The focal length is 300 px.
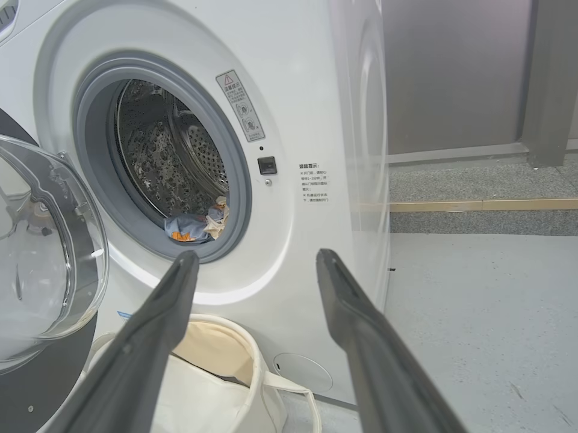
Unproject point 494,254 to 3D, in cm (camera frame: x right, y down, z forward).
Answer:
(57.4, 10.6, 88.2)

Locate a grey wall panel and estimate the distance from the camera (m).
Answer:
(452,73), 1.065 m

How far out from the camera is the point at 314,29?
275 mm

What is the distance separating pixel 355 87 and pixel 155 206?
462 millimetres

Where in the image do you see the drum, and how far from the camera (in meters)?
[157,165], 0.615 meters

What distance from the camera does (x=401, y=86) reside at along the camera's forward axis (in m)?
1.127

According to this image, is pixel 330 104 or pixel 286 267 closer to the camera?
pixel 330 104

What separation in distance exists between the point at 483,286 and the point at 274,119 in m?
0.737

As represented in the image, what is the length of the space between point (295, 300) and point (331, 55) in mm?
329

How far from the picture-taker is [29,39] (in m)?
0.378

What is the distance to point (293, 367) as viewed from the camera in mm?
536

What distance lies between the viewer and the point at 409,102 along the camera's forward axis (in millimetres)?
1147

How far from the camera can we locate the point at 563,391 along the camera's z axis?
53.7cm

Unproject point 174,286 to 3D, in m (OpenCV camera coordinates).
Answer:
(-0.034, 0.021, 0.085)

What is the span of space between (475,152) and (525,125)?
164mm

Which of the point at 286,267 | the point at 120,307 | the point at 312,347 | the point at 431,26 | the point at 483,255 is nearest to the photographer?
the point at 286,267

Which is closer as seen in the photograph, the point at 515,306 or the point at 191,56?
the point at 191,56

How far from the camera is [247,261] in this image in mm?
478

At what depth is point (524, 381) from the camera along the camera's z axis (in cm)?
56.6
